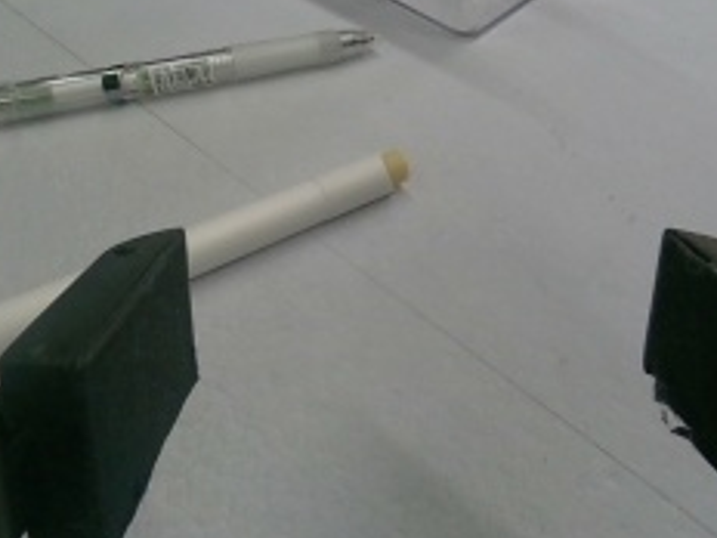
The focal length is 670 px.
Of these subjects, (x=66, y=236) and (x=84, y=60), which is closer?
(x=66, y=236)

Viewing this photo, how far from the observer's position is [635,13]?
267mm

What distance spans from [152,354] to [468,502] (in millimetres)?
93

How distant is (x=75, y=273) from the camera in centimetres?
17.5

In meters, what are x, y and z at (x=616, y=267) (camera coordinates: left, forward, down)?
(-0.073, 0.190, -0.001)

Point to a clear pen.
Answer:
(146, 78)

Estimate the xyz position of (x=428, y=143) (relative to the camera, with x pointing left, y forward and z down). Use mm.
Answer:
(-23, 216, -41)

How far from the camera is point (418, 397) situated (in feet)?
0.536

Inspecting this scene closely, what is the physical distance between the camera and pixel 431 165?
210 millimetres

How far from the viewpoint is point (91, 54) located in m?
0.236

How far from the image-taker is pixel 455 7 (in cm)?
24.5

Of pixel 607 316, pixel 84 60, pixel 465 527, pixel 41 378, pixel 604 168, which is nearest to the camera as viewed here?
pixel 41 378

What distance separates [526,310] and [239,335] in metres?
0.076

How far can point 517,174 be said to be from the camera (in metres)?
0.210

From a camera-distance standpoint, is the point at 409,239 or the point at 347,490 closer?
the point at 347,490

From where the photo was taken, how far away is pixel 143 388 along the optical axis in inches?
3.10

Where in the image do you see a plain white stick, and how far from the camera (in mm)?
[264, 224], 184 mm

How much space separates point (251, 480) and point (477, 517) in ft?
0.163

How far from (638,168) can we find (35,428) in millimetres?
197
